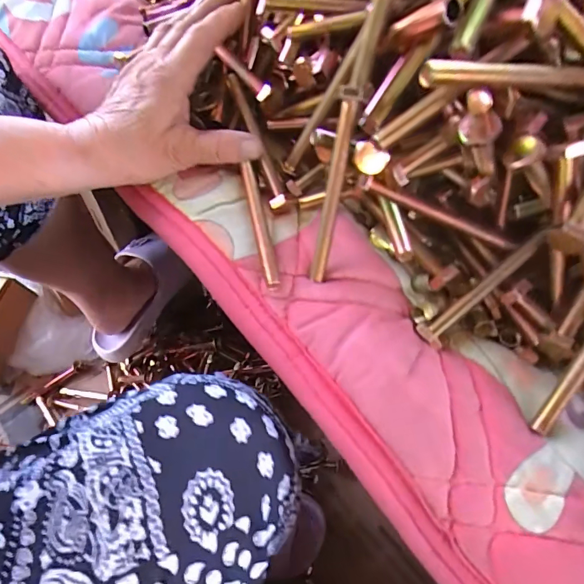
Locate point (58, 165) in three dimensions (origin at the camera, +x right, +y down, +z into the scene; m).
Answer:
(-0.140, -0.076, 0.237)

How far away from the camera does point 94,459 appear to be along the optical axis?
0.575ft

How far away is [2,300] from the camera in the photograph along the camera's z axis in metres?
0.624

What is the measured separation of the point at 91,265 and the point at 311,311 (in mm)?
390

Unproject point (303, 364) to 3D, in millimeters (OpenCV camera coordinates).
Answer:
(6, 38, 209)

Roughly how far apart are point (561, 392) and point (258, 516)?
15.7 cm

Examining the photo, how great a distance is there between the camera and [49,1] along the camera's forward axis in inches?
13.28

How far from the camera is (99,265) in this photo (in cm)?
51.4

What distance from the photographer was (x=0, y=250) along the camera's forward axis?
35.3 cm

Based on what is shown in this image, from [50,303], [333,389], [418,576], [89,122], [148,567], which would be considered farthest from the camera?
[50,303]

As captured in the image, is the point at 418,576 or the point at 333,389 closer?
the point at 333,389

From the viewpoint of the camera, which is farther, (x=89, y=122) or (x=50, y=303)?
(x=50, y=303)

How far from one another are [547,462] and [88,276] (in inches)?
19.39

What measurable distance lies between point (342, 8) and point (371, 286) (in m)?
0.161

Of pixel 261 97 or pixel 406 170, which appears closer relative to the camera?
pixel 406 170

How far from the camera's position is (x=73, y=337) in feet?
2.107

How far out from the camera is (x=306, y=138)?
0.843 ft

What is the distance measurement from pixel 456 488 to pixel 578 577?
0.053 meters

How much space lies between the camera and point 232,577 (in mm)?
173

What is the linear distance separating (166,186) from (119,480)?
0.179m

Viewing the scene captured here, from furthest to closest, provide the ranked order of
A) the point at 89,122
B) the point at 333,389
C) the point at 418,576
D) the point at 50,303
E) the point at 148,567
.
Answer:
the point at 50,303 > the point at 418,576 > the point at 89,122 > the point at 333,389 > the point at 148,567

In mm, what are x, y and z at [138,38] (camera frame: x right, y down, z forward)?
(-126, -209, 325)

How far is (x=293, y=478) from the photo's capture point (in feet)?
0.674
